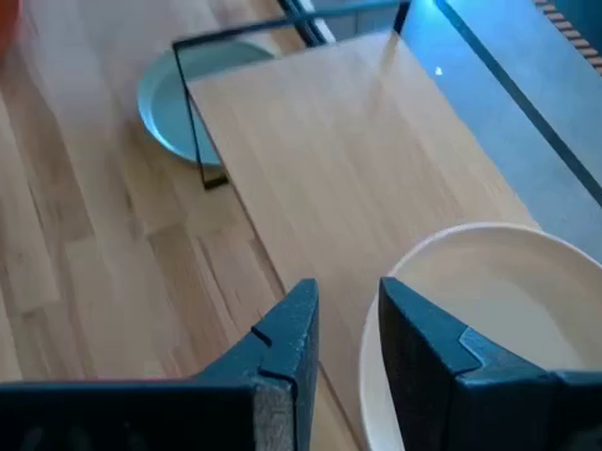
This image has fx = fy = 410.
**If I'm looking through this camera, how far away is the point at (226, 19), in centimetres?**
55.5cm.

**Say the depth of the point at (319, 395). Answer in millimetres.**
374mm.

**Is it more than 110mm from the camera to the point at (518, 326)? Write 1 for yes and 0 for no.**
1

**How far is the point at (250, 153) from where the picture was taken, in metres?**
0.296m.

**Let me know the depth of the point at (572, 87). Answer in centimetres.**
186.9cm.

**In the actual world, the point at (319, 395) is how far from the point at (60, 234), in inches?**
11.6in.

